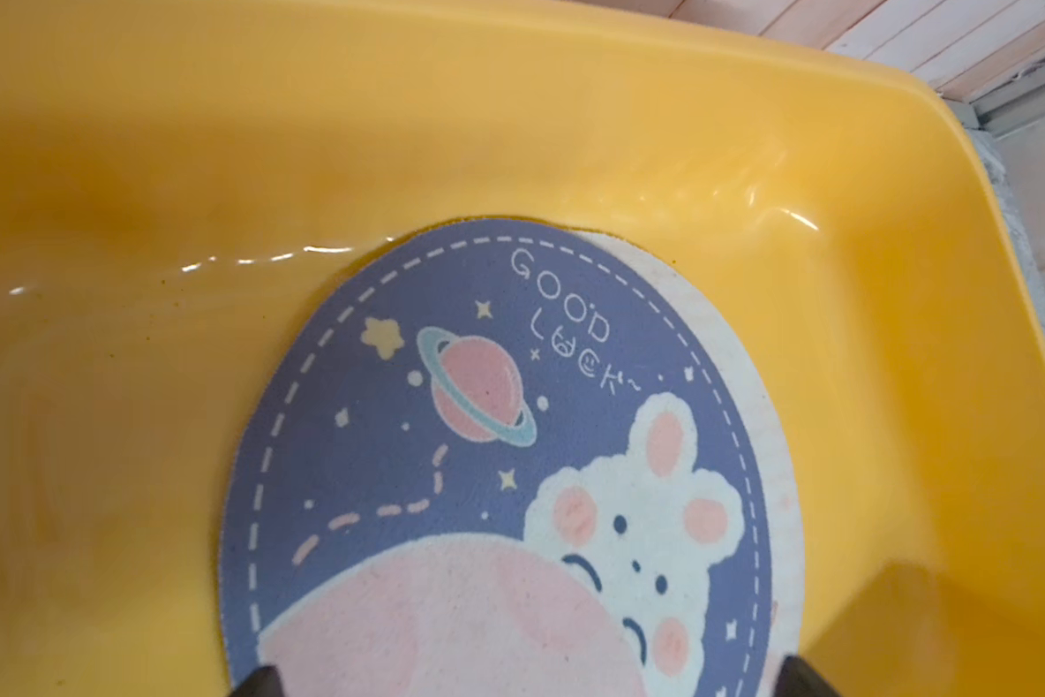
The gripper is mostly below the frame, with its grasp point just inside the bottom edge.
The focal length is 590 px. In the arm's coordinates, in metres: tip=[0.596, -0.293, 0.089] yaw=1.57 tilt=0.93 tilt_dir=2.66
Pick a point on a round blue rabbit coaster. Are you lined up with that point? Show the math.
Round blue rabbit coaster: at (477, 450)
Where the gripper would land if lowered vertically: (404, 642)
Gap right in the image ~ 0.016 m
Gap up in the image ~ 0.044 m
Image right, in the arm's axes = (cos(yaw), sin(yaw)) = (cos(1.57), sin(1.57)) = (0.001, 1.000)
Image up, in the arm's axes = (-sin(yaw), cos(yaw)) = (-1.000, 0.001)
Move = gap right * image right + gap up * image up = 0.016 * (0.001, 1.000) + 0.044 * (-1.000, 0.001) = (-0.044, 0.016) m
Target = tip + move = (0.596, -0.293) + (-0.044, 0.016) = (0.552, -0.277) m
Distance to move = sqrt((-0.044)**2 + 0.016**2) = 0.047 m
Lined up (within 0.02 m)? 0.047 >= 0.02, so no
